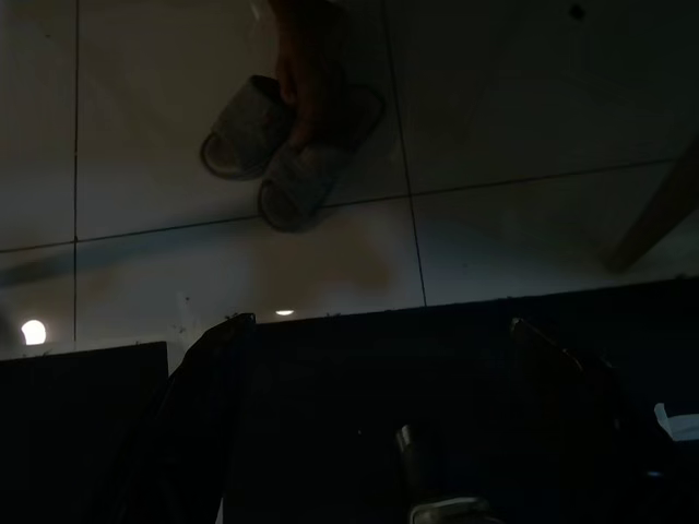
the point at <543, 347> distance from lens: 9 centimeters
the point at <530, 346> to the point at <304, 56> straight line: 36 centimeters
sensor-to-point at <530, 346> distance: 10 centimeters
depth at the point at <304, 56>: 39 centimeters
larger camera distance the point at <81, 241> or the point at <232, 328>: the point at <81, 241>
